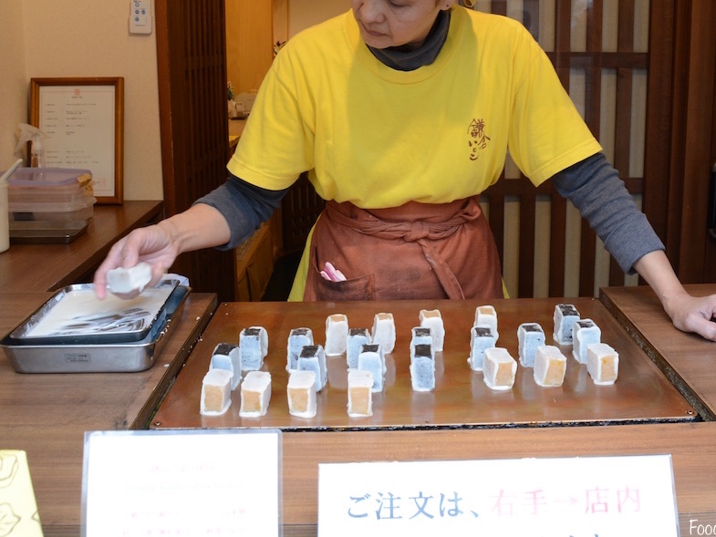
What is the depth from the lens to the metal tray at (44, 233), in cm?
218.2
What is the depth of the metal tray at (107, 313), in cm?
122.9
